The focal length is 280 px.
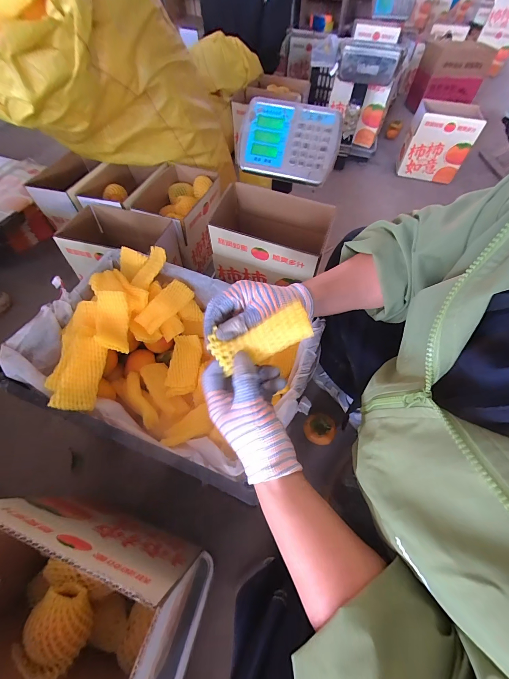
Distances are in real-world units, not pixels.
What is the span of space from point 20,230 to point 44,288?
21.4 centimetres

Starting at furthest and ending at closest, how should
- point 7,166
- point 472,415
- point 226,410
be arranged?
1. point 7,166
2. point 226,410
3. point 472,415

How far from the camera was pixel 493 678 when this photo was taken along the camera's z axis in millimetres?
140

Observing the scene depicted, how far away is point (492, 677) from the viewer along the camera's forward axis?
0.141 m

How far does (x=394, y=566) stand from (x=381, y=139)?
209.2cm

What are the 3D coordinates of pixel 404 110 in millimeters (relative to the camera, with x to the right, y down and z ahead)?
(1125, -1718, 2082)

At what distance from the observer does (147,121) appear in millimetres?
748

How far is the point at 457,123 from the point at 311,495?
5.622 ft

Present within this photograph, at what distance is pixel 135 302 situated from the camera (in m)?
0.526

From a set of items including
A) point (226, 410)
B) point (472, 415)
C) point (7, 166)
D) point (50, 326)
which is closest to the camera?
point (472, 415)

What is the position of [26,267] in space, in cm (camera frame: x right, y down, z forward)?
(-87.1, -27.5, 105.9)

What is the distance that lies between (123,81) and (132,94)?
1.02 inches

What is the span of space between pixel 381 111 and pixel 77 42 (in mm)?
1370

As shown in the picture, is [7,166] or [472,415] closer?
[472,415]

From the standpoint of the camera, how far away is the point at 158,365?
56.3 centimetres

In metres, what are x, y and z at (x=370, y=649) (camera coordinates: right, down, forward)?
(0.073, 0.195, 0.175)

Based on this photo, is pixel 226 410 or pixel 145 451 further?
pixel 145 451

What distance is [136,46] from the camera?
1.968 ft

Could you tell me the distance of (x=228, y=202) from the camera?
2.253ft

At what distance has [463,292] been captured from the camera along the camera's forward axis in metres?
0.181

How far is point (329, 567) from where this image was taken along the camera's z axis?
21.4 centimetres

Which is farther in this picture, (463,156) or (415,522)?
(463,156)

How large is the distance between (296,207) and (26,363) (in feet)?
2.096
